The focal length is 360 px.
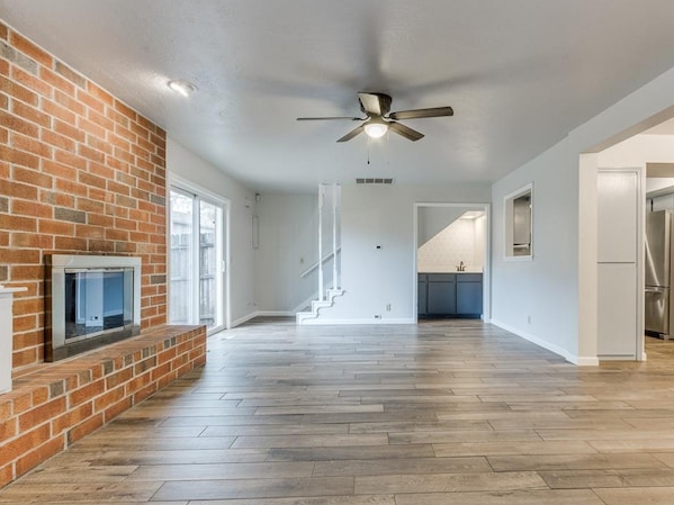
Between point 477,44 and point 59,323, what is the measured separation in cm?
323

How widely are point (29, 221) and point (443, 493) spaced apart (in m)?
2.83

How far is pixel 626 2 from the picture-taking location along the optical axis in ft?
6.12

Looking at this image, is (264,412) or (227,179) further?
(227,179)

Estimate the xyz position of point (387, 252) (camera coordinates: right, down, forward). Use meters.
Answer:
(0.92, 0.00, 6.48)

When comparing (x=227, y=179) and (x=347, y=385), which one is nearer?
(x=347, y=385)

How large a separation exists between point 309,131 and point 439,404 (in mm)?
2857

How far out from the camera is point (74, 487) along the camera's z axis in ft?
5.67

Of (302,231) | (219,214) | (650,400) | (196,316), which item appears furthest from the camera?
(302,231)

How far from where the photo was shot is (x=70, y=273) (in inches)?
99.8

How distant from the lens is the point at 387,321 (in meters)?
6.44

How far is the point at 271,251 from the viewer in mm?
7513

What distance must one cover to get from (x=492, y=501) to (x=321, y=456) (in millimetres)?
885

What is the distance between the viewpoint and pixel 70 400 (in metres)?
2.10

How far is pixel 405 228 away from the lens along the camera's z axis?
21.2 feet

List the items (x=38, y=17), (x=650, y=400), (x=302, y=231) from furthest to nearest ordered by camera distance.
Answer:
1. (x=302, y=231)
2. (x=650, y=400)
3. (x=38, y=17)

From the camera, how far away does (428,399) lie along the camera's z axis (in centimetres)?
278

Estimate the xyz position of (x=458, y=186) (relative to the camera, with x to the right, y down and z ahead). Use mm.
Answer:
(2195, -1193, 6461)

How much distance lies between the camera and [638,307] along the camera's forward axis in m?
3.90

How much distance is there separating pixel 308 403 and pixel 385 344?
2.17m

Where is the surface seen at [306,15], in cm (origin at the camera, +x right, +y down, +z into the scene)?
(-17, -131, 202)

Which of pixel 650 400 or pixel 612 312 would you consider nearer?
pixel 650 400

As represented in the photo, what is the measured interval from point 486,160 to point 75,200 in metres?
4.58
